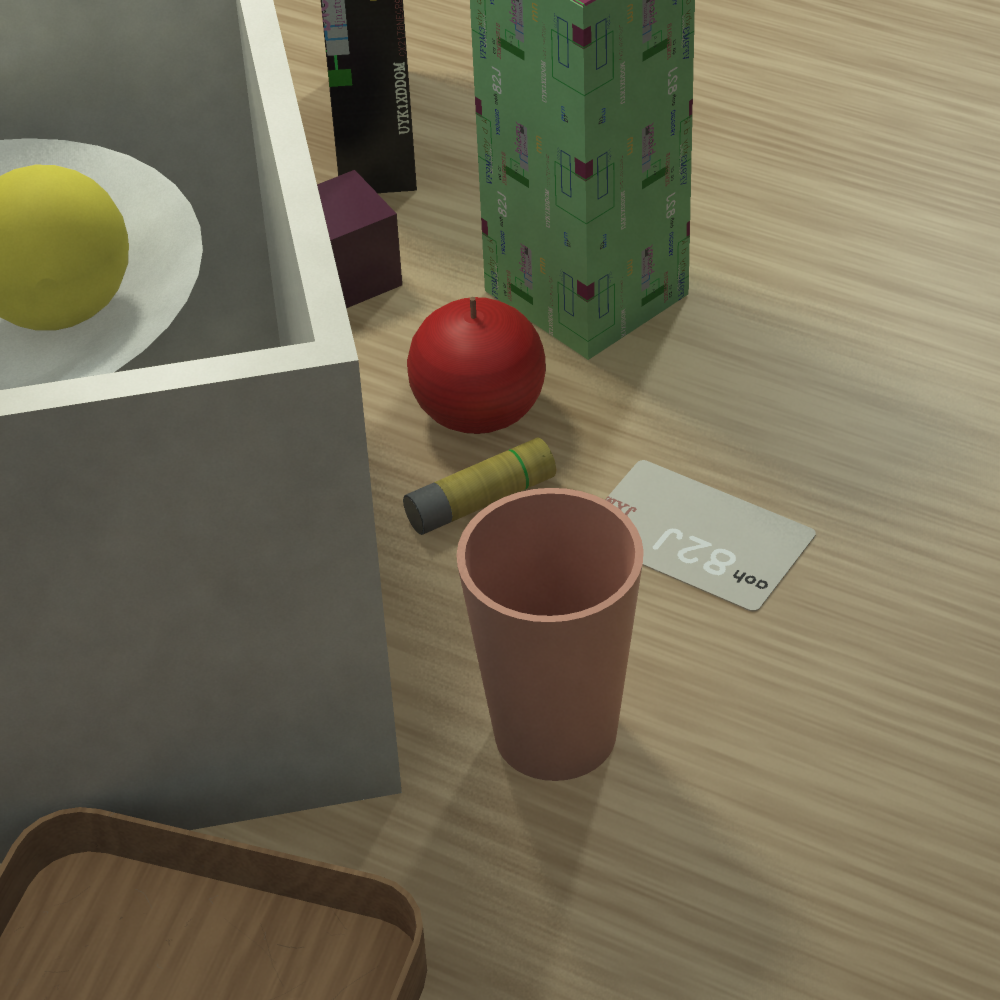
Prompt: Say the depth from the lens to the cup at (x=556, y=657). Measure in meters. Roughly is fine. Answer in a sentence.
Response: The distance between the lens and the cup at (x=556, y=657) is 0.90 m.

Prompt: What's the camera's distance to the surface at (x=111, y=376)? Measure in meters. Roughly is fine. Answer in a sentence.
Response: The depth at the surface at (x=111, y=376) is 0.81 m.

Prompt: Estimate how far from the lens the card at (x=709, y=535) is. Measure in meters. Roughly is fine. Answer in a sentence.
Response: Looking through the camera, the card at (x=709, y=535) is about 1.05 m away.

